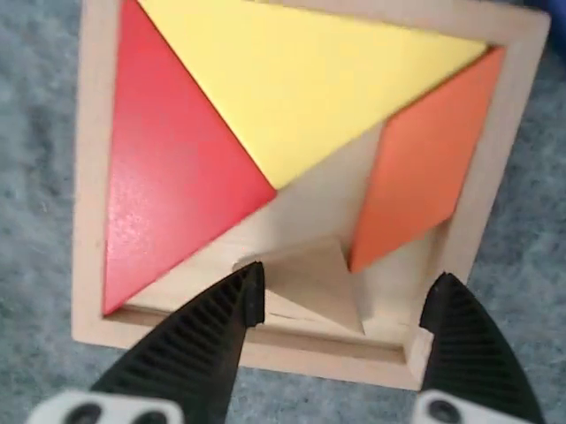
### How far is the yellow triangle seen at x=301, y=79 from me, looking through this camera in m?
0.113

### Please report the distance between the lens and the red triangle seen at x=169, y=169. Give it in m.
0.120

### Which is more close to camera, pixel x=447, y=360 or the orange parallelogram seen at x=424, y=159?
pixel x=447, y=360

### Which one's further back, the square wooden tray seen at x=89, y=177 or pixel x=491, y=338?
square wooden tray seen at x=89, y=177

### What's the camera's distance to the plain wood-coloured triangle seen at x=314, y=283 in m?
0.135

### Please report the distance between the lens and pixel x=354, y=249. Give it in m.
0.129

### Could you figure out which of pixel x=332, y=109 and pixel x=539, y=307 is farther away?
pixel x=539, y=307

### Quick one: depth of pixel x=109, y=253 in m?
0.128

